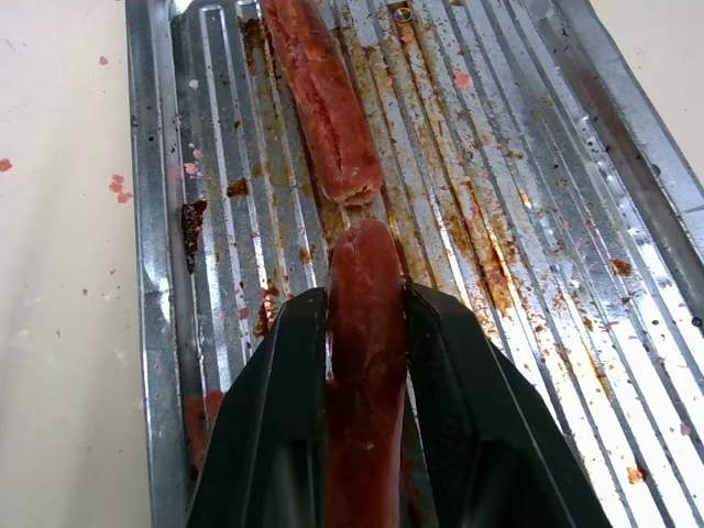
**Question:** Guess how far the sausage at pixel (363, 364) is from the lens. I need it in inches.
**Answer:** 3.4 inches

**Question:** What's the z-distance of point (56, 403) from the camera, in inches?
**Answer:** 4.7 inches

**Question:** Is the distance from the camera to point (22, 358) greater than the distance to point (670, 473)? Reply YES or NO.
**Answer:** YES

